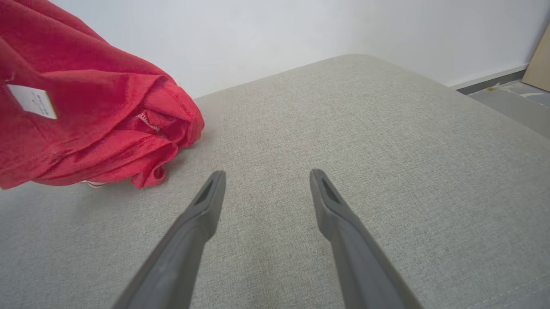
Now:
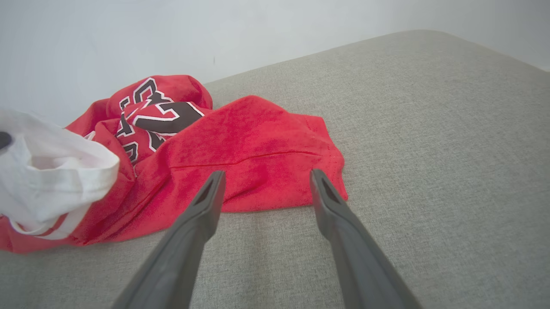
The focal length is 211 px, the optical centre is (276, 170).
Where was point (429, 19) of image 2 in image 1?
[364, 43]
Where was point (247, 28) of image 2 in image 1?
[209, 56]
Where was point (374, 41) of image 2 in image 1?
[313, 66]
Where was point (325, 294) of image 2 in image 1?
[257, 253]
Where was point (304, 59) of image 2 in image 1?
[256, 83]
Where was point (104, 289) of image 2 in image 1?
[85, 277]
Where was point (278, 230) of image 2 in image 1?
[226, 214]
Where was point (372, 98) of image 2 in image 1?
[303, 112]
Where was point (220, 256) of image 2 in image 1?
hidden
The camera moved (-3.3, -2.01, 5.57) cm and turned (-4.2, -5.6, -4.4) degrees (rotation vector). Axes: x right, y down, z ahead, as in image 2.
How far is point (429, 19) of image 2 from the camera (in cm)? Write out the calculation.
Same point in image 1: (364, 43)
Lens distortion: too large to triangulate
Depth by eye ≈ 50.6 cm
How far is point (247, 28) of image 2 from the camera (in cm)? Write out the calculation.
Same point in image 1: (209, 56)
Lens distortion: small
With the camera's turn undone = (209, 56) rotated by (4.2, 5.6, 4.4) degrees = (238, 34)
Parallax in x = 238 - 247 = -9 px, too small to triangulate
Depth by eye ≈ 51.1 cm
